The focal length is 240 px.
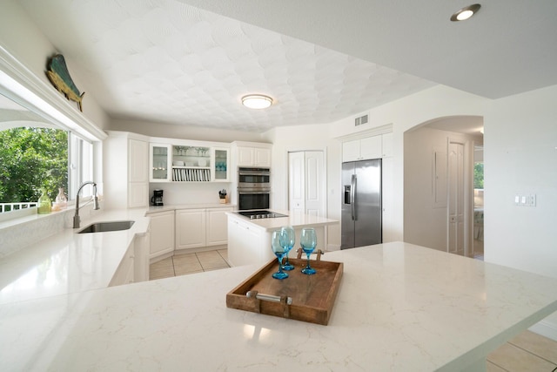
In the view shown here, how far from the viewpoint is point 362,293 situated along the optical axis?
37.6 inches

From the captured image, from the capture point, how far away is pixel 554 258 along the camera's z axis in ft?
7.19

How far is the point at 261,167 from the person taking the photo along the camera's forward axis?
5309 mm

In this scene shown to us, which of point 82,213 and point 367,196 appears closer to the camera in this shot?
point 82,213

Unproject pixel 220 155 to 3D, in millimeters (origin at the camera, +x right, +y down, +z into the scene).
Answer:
(-1272, -669, 5203)

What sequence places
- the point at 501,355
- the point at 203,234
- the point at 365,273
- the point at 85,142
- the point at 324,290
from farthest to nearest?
the point at 203,234 > the point at 85,142 > the point at 501,355 > the point at 365,273 > the point at 324,290

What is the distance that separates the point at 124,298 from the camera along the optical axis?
0.91 m

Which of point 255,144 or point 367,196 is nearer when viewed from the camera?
point 367,196

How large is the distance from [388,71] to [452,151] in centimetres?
252

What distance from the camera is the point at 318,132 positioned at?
499 cm

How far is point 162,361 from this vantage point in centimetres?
58

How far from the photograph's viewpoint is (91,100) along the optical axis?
11.3 ft

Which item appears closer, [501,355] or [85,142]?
[501,355]

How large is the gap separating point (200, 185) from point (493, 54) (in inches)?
196

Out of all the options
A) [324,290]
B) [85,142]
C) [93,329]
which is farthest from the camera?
[85,142]

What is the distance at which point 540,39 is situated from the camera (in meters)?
1.47

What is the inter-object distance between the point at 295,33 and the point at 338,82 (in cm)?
174

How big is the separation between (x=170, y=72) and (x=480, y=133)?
534 cm

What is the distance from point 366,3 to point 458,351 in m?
1.46

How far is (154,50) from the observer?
227 cm

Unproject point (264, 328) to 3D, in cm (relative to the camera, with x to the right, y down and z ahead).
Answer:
(-4, 43, 71)

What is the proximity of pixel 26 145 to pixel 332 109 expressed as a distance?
3.77 metres

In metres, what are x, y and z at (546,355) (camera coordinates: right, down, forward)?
(2.23, 1.40, 1.97)
